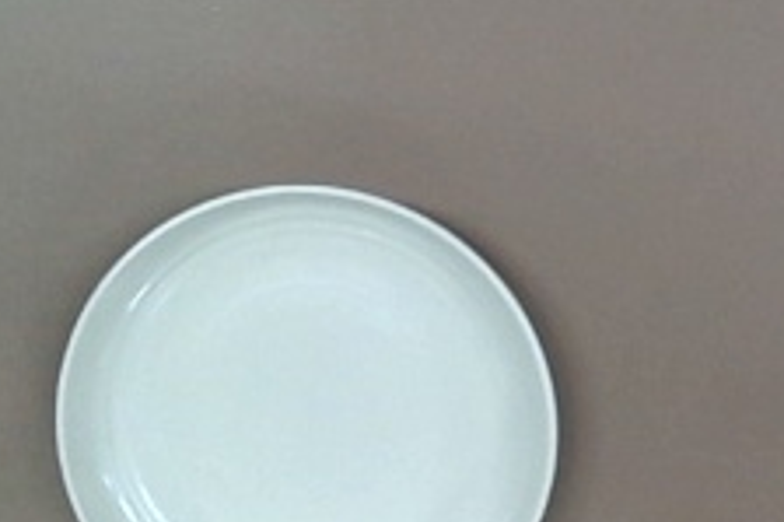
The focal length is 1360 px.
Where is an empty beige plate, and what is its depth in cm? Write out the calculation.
Position in the image: (306, 425)
Endpoints: (57, 427), (558, 427)
Size in the image = 558 − 57 = 501 px
Real size ≈ 20.0 cm
Depth = focal length × real size / size in the image = 1360 × 20.0 / 501 = 54.3 cm
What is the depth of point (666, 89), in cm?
53.6
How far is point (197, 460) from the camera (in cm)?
55.9
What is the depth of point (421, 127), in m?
0.539
